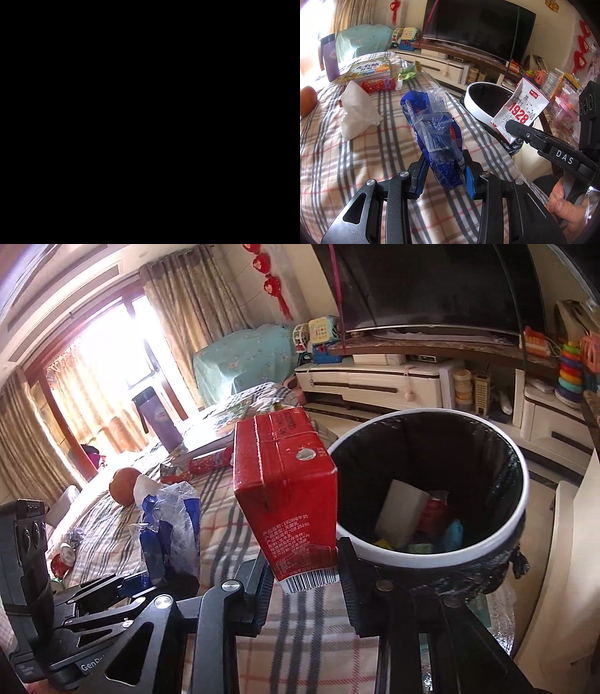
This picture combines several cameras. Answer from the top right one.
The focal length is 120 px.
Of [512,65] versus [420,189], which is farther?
[512,65]

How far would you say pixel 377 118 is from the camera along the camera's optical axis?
0.543 ft

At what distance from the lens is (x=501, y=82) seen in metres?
1.001

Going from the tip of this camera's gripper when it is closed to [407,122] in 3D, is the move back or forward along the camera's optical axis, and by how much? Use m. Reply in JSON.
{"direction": "forward", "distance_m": 0.064}

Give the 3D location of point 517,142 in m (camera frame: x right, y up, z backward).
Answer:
(0.151, -0.039, -0.203)

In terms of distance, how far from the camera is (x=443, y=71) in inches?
45.15

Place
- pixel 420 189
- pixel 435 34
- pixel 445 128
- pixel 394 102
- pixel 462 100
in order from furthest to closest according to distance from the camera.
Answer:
pixel 435 34
pixel 462 100
pixel 394 102
pixel 445 128
pixel 420 189

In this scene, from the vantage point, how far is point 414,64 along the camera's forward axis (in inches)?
12.86

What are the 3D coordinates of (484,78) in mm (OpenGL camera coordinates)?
(411, 457, -1074)

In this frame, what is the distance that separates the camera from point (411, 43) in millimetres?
1104

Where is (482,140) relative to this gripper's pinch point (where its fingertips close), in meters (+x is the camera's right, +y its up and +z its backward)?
(0.067, 0.006, -0.064)

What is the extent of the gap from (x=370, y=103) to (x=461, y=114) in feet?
0.542

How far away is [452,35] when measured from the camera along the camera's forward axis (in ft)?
3.440

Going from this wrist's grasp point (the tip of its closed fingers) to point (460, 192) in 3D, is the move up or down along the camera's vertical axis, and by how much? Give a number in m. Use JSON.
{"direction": "down", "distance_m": 0.056}

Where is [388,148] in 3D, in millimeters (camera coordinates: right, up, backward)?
(-83, -38, -156)

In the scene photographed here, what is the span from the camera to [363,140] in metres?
0.149

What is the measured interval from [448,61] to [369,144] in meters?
1.159

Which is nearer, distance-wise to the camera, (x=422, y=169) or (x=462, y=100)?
(x=422, y=169)

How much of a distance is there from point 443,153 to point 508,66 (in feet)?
3.590

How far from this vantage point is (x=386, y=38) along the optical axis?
3.890ft

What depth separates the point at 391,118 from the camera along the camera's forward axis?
194 millimetres

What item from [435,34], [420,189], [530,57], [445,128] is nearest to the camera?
[420,189]

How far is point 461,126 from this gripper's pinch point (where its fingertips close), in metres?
0.090

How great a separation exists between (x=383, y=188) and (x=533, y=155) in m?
0.737

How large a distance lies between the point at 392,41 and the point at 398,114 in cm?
167.3

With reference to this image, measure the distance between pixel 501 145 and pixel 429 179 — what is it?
0.482ft
